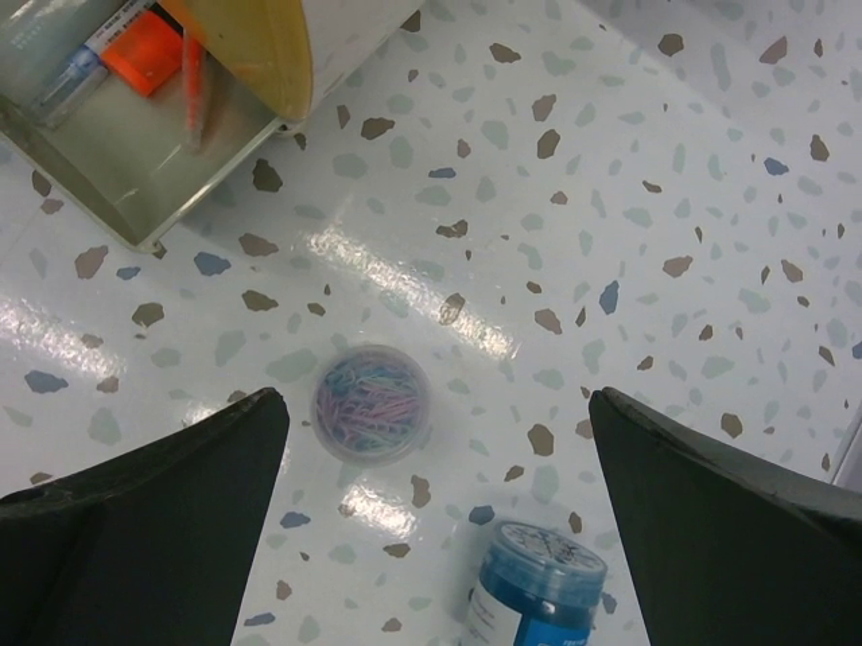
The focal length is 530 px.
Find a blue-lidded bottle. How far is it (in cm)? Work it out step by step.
Pixel: (538, 592)
Opposite edges: (477, 581), (595, 605)
Span in the image = √((595 − 477)² + (605 − 581)²) = 120 px
True span ≈ 6.2 cm
Depth = focal length × true span ÷ span in the image = 530 × 6.2 ÷ 120 = 27.4 cm
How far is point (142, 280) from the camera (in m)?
0.280
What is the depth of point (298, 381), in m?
0.297
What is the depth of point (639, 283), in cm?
33.9
